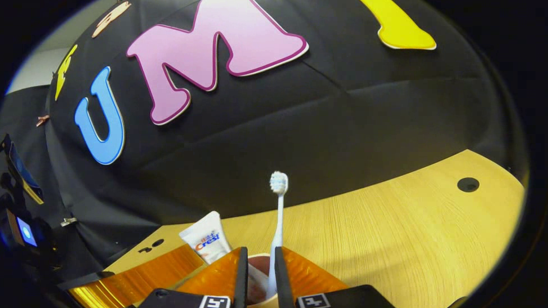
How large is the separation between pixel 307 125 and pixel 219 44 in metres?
0.239

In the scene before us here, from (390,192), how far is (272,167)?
0.246 meters

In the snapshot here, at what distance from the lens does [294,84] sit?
0.284 metres

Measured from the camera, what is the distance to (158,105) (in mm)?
324

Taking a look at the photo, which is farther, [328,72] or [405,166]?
[405,166]

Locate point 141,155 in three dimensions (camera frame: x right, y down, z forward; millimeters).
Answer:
(-355, -6, 393)

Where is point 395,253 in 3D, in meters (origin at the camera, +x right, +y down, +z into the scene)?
(0.161, 0.136, 0.158)

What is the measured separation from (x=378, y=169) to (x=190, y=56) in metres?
0.451

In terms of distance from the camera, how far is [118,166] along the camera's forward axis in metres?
0.423

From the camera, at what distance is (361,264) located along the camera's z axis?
17.0 centimetres

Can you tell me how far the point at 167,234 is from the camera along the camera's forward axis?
0.492m

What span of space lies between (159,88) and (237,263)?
392 mm

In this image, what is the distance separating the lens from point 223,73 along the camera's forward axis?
0.289m

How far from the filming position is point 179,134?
13.86 inches

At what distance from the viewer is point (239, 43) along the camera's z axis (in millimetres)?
264

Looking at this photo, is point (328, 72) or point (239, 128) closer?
point (328, 72)
